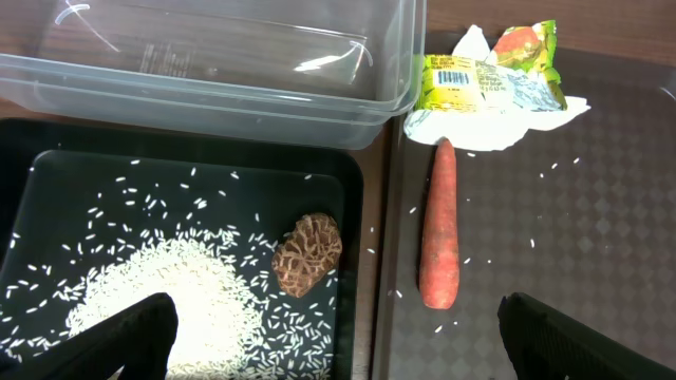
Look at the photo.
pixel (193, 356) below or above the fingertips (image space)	Below
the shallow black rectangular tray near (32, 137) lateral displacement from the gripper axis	Left 23.0 cm
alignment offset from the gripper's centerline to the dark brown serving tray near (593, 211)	Right 22.2 cm / down 7.6 cm
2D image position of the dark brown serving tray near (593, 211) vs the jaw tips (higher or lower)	Higher
